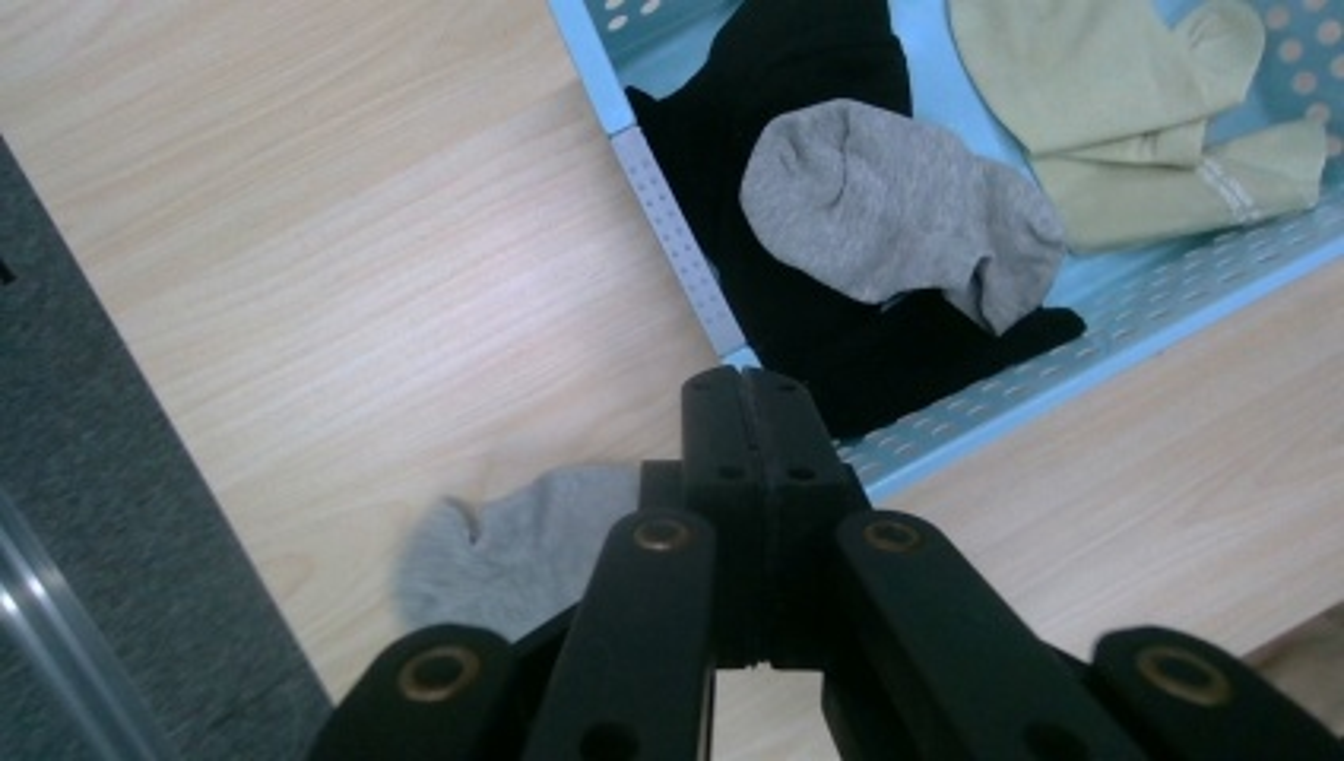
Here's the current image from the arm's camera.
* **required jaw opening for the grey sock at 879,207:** 7.8 cm
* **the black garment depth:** 28.1 cm
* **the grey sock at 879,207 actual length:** 13.5 cm
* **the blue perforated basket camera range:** 27.2 cm
